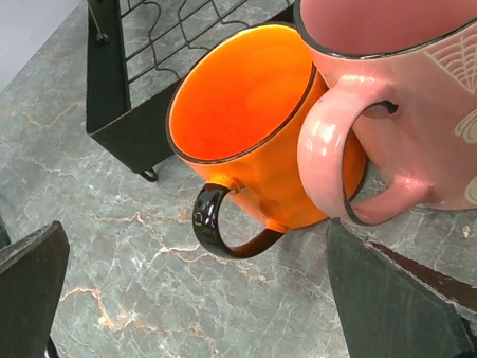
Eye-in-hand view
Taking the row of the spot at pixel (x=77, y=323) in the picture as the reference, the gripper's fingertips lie above it.
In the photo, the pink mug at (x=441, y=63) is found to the right of the gripper.
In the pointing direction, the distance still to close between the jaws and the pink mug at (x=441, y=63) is 38 millimetres.
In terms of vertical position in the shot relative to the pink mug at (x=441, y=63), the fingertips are further down.
